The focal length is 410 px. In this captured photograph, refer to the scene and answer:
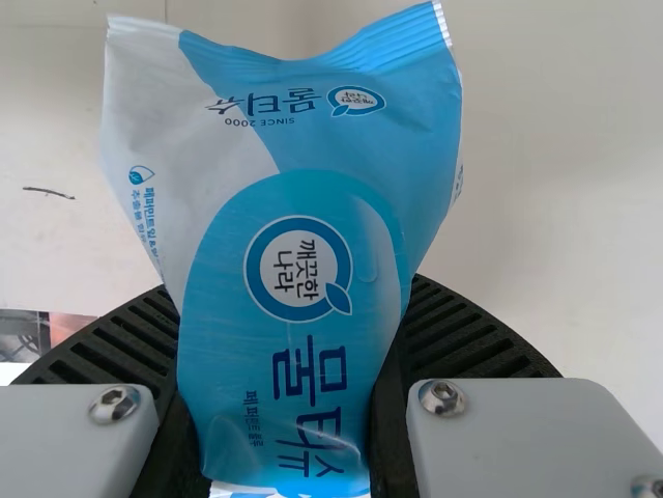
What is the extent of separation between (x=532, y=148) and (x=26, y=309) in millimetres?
243

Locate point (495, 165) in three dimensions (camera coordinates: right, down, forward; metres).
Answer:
(0.072, -0.037, 0.180)

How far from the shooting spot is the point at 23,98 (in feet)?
0.563

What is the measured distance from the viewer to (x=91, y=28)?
167mm

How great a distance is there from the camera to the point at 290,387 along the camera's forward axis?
73 millimetres

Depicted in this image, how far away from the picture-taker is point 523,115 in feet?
0.579

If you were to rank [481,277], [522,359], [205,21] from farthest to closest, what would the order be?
[481,277] > [205,21] > [522,359]

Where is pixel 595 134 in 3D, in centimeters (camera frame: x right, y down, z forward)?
(11.6, -5.0, 17.8)

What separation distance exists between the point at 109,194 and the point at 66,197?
0.064 ft

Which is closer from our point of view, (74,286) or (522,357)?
(522,357)

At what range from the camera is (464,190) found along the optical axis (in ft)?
0.595

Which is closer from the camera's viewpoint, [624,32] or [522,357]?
[522,357]

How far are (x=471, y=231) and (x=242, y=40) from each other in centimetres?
12.9

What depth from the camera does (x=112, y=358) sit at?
3.05 inches

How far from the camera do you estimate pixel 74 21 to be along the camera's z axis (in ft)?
0.548

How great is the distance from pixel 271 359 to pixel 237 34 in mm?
149

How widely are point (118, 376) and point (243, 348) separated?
25 millimetres

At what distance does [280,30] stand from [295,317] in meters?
0.142

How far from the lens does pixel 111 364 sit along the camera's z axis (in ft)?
0.252

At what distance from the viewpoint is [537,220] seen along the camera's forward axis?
18.4 cm

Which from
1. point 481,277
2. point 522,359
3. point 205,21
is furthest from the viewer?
point 481,277

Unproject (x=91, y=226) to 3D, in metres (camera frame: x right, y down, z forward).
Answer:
(-0.108, -0.010, 0.182)

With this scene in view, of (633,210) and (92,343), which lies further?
(633,210)
